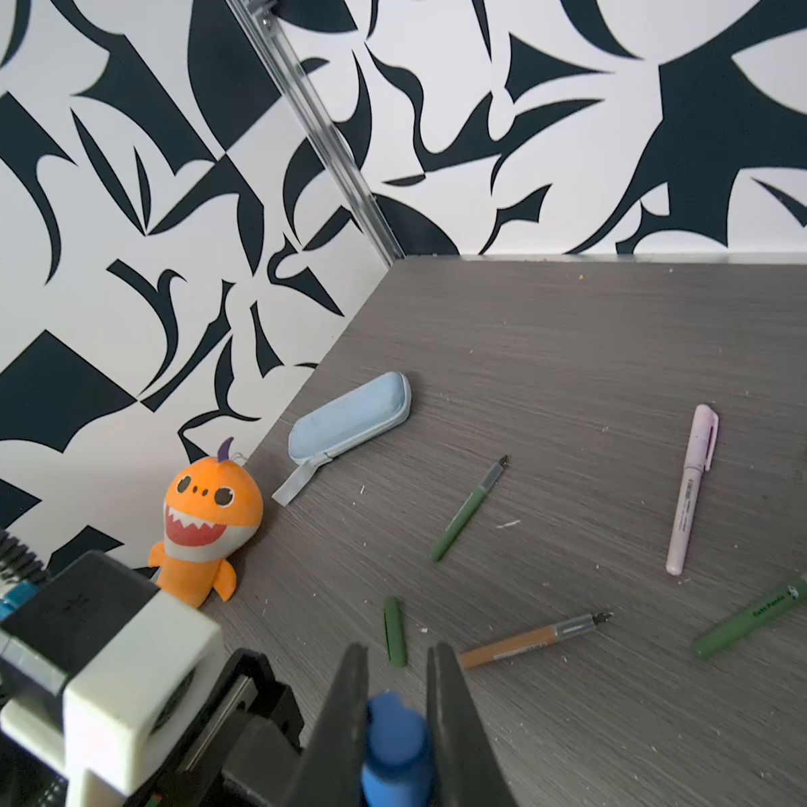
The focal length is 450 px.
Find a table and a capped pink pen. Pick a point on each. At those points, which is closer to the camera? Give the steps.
Table: at (760, 335), depth ≈ 40.4 cm
Capped pink pen: at (693, 489), depth ≈ 35.1 cm
Comparison: 35.1 < 40.4
Closer to the camera: capped pink pen
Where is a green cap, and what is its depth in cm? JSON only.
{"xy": [395, 631], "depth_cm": 40.9}
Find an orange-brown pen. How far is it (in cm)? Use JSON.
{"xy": [528, 639], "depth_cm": 34.9}
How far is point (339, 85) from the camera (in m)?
0.649
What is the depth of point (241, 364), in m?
0.726
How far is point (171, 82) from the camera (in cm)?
57.9
